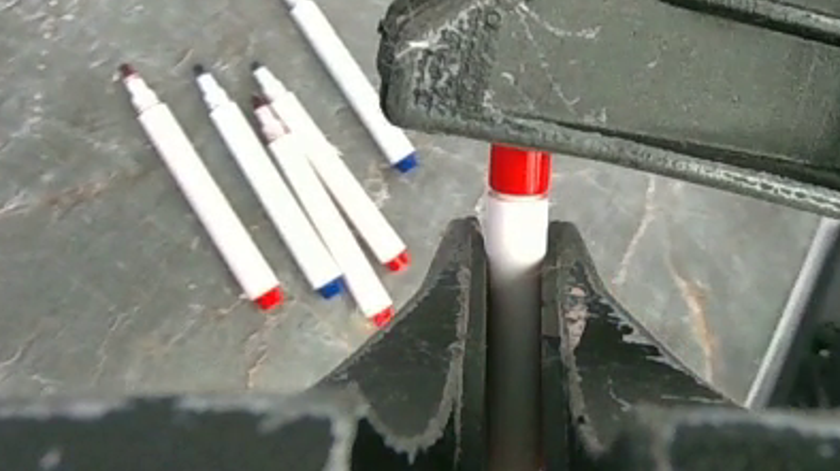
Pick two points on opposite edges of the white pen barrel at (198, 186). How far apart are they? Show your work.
True size: about 7.1 cm
Opposite edges: (150, 108), (271, 303)
Apparent size = sqrt((271 - 150)^2 + (303 - 108)^2) = 229 px
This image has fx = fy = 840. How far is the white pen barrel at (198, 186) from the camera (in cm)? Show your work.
Depth = focal length * true size / apparent size = 840 * 7.1 / 229 = 26.0 cm
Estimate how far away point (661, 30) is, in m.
0.109
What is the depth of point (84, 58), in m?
0.252
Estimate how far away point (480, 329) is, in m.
0.100
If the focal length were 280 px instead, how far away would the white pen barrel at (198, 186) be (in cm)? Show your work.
Depth = focal length * true size / apparent size = 280 * 7.1 / 229 = 8.7 cm
